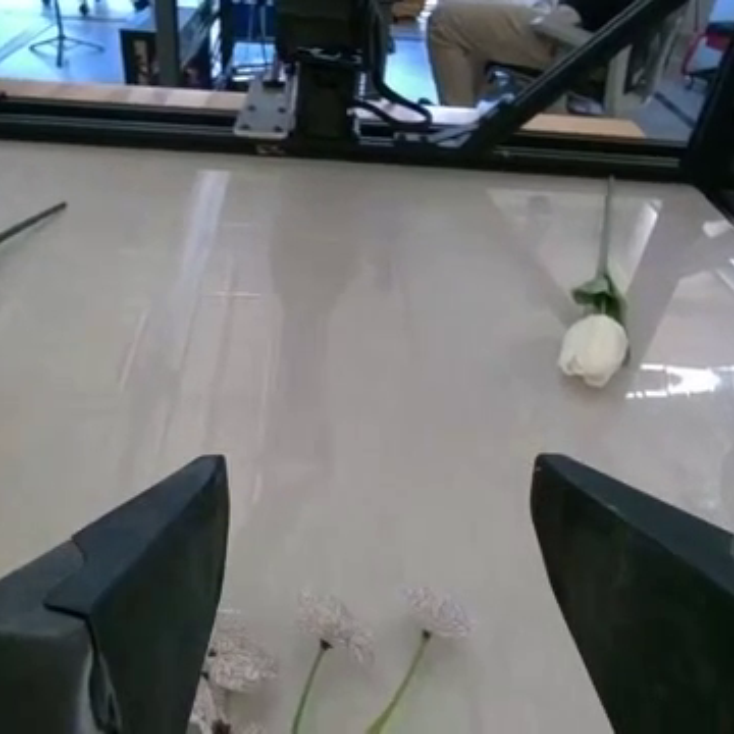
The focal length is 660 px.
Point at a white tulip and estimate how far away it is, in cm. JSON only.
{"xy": [592, 355], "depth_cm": 38.3}
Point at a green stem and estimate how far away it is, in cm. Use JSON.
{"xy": [421, 651], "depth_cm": 26.1}
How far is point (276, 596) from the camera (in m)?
0.274
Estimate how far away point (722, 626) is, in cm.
6.3
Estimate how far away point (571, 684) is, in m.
0.255
